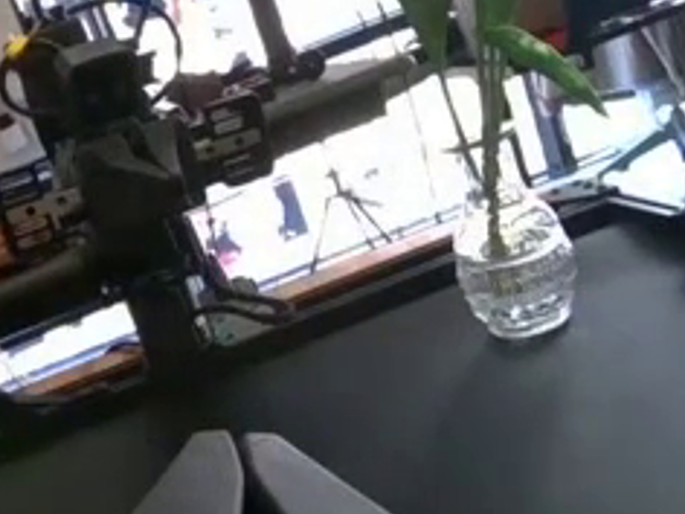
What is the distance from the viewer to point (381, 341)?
72.8cm

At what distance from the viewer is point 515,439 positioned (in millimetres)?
525

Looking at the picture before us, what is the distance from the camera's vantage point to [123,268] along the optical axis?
716 mm

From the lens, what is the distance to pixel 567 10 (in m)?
2.427

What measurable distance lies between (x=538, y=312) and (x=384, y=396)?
0.370 feet

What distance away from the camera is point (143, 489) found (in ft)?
1.949

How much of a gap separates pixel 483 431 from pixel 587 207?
32.8 cm

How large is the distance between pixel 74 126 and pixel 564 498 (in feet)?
1.182

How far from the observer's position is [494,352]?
2.108 feet

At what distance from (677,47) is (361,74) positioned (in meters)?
2.608

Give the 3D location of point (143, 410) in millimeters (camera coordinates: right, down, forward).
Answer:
(-159, 123, 733)

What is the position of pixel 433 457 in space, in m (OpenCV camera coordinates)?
(0.047, 0.110, 0.530)

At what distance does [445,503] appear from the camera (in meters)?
0.482

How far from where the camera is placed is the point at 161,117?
1.967 ft

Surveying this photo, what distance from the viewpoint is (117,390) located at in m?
0.741

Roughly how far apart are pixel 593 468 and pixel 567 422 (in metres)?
0.051

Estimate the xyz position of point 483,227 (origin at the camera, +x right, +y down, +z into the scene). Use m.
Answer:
(0.087, -0.018, 0.642)

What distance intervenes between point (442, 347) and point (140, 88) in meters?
0.273
